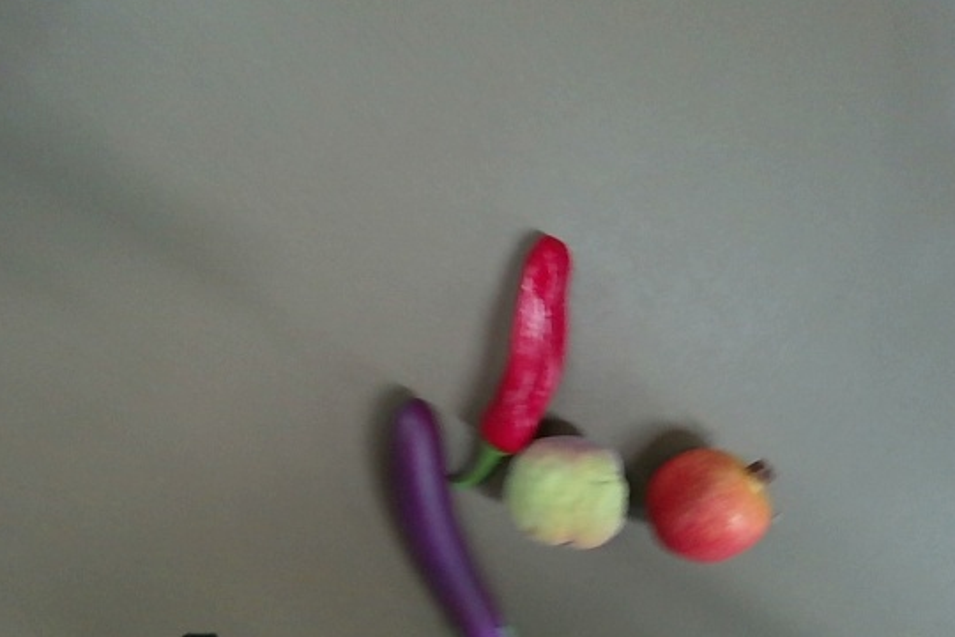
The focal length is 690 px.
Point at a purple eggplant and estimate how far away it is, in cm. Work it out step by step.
Pixel: (421, 496)
Edges: (410, 555), (462, 537)
Size in the image = sqrt((462 - 410)^2 + (555 - 537)^2) = 55 px
True size: about 3.6 cm
Distance = focal length * true size / size in the image = 690 * 3.6 / 55 = 45.2 cm
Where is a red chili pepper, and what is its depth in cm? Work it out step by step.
Pixel: (533, 376)
Edges: (494, 468), (566, 247)
Size in the image = sqrt((566 - 494)^2 + (468 - 247)^2) = 232 px
True size: about 14.9 cm
Distance = focal length * true size / size in the image = 690 * 14.9 / 232 = 44.3 cm
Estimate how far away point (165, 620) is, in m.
0.48
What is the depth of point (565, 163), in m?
0.41
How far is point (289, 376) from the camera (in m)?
0.43
